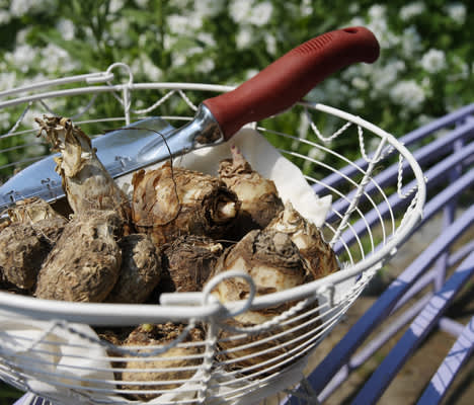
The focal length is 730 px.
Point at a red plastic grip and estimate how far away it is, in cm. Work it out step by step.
Location: (291, 77)
Endpoints: (216, 119), (372, 34)
Size in pixels = sqrt((372 - 216)^2 + (119 - 34)^2) = 178 px
True size: about 12.0 cm
Distance = focal length * true size / size in pixels = 730 * 12.0 / 178 = 49.2 cm
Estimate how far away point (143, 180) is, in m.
0.449
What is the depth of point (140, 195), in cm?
44.3
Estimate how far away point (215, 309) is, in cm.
31.7
